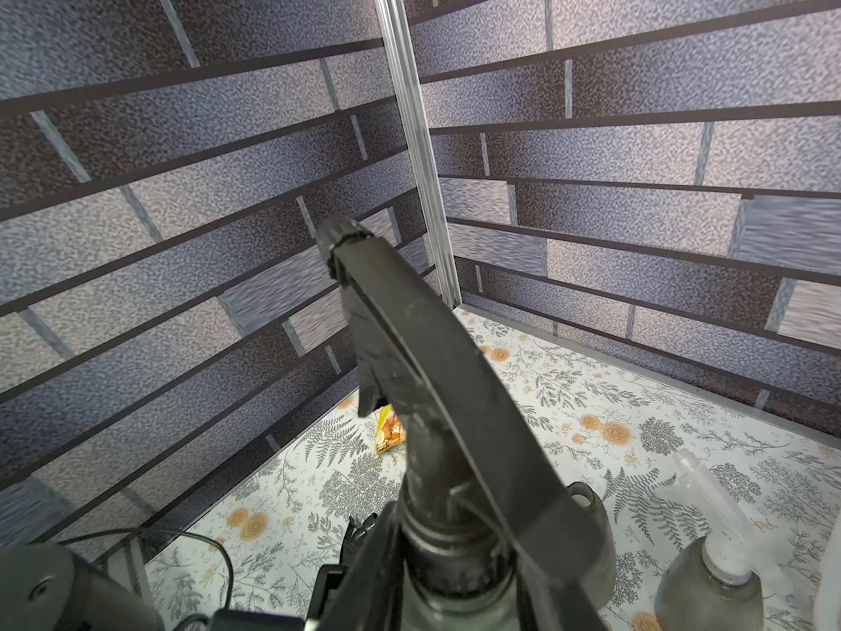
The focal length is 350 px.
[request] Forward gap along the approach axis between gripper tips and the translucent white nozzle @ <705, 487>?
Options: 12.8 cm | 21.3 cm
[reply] 12.8 cm
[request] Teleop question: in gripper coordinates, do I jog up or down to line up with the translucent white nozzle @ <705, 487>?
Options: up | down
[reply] down
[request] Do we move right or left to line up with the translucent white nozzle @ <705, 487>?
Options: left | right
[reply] right
